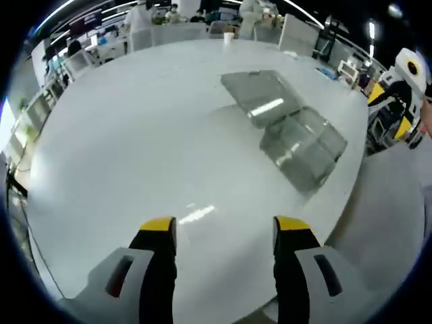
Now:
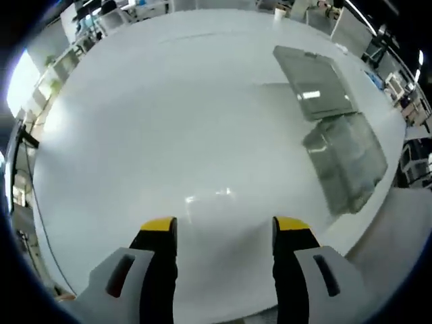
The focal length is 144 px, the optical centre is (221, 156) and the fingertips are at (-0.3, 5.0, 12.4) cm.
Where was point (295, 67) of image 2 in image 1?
[240, 89]
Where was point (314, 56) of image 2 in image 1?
[258, 73]
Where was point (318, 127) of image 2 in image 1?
[267, 131]
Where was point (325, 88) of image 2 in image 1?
[271, 98]
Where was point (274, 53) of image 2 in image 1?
[221, 81]
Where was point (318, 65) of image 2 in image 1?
[263, 80]
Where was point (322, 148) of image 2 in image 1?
[278, 147]
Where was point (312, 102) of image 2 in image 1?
[260, 114]
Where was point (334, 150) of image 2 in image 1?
[288, 145]
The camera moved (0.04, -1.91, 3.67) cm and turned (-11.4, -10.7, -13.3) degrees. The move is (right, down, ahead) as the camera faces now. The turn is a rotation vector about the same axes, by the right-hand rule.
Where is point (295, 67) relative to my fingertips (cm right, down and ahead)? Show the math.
Same point in image 1: (240, 89)
Lens distortion: too large to triangulate
Depth ≈ 14.3 cm
Right of the camera ≈ 9.8 cm
Down from the camera ≈ -11.6 cm
From the fingertips = (right, down, depth) - fingertips = (9.8, -11.6, 14.3) - (-0.3, 5.0, 12.4) = (10.1, -16.6, 1.9) cm
Between the fingers? no
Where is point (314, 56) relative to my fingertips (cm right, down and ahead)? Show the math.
Same point in image 1: (258, 73)
Lens distortion: too large to triangulate
Depth ≈ 15.4 cm
Right of the camera ≈ 15.4 cm
Down from the camera ≈ -16.4 cm
From the fingertips = (right, down, depth) - fingertips = (15.4, -16.4, 15.4) - (-0.3, 5.0, 12.4) = (15.7, -21.4, 3.0) cm
Between the fingers? no
